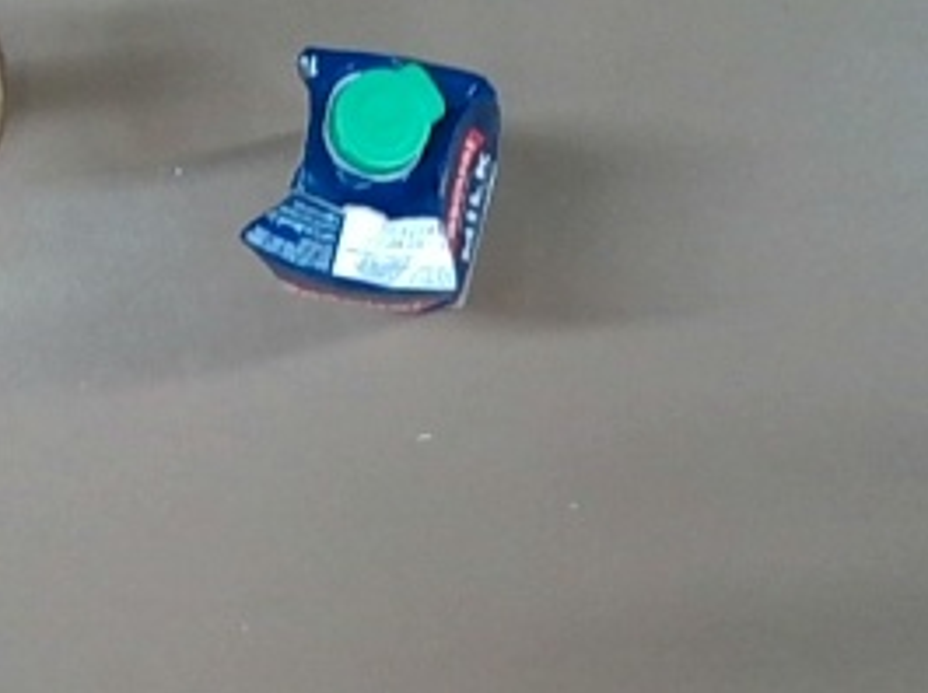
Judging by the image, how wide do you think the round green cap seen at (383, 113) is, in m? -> Approximately 0.032 m.
